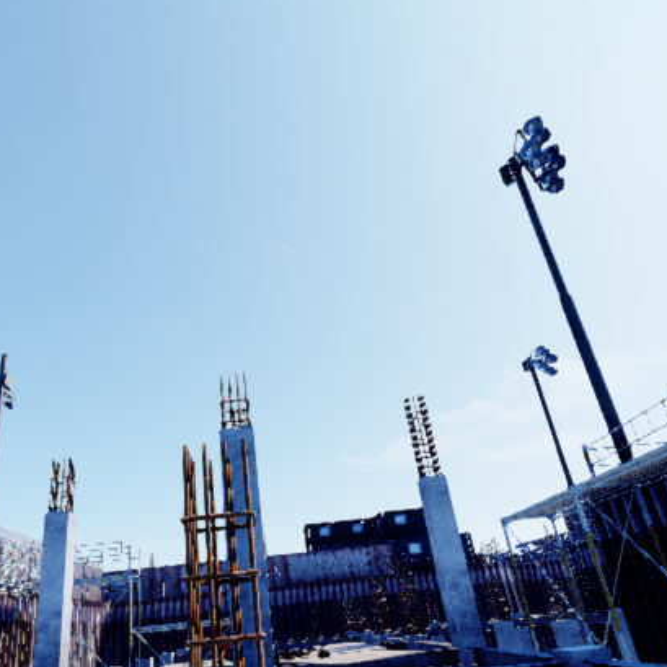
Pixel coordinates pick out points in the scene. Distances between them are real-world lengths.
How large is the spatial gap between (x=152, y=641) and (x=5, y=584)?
62.2 ft

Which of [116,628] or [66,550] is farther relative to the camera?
[116,628]

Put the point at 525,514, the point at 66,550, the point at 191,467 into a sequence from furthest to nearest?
1. the point at 525,514
2. the point at 66,550
3. the point at 191,467

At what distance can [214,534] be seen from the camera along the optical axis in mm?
3832

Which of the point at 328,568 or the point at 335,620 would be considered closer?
the point at 335,620

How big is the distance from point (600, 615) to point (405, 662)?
16243 millimetres

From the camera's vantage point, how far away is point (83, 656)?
26.4 metres

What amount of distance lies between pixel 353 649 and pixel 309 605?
2165 cm

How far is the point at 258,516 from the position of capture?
8191 mm

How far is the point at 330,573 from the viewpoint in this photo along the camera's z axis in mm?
37053

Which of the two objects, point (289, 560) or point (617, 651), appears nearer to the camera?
point (617, 651)

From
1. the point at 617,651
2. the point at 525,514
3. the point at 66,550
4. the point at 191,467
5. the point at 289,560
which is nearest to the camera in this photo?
the point at 191,467

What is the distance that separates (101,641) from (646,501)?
32.0 m

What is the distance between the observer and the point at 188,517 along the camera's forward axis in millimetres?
3435

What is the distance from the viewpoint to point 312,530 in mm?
43169

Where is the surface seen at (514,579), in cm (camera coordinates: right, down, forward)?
(1362, 1913, 4000)

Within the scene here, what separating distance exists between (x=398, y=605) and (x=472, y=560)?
760cm

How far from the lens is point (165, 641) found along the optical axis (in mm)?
31271

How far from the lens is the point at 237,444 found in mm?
8769

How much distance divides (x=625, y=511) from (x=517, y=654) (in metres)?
5.63

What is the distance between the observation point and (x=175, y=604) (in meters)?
32.5

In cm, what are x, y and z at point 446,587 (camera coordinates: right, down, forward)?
(272, 638, 1270)

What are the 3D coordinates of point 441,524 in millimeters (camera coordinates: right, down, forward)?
(2693, 5000, 13390)
